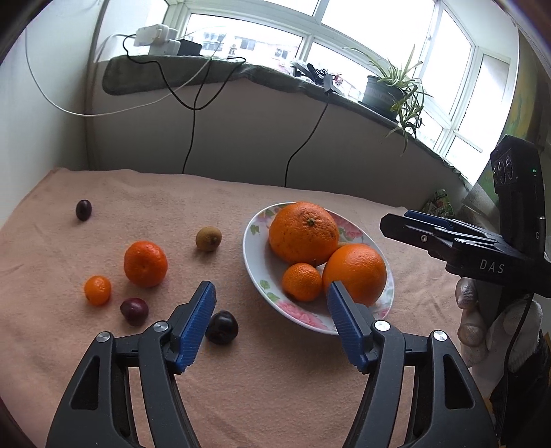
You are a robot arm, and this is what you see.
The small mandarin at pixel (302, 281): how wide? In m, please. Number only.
0.038
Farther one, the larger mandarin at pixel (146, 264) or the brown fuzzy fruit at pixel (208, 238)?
brown fuzzy fruit
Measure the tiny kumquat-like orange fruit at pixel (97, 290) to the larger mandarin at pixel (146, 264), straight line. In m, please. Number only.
0.052
